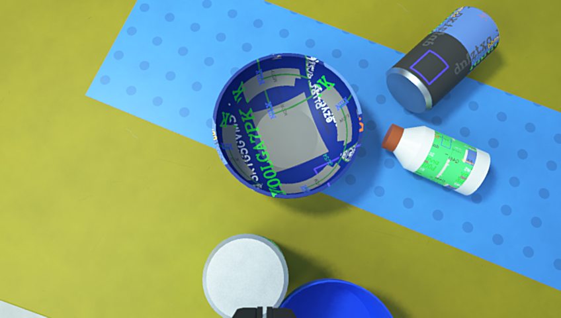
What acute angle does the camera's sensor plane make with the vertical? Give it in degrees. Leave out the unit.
78

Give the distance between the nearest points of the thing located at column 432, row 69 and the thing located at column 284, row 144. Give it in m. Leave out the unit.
0.057

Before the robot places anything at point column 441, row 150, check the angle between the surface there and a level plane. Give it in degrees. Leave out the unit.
2

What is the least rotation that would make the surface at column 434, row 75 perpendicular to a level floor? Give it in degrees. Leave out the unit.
76

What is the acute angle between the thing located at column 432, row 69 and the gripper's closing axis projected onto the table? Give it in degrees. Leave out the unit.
43

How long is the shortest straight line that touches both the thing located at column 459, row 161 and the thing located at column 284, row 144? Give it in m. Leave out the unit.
0.035

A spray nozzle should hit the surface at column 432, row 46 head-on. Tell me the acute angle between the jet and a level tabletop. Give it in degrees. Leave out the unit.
59

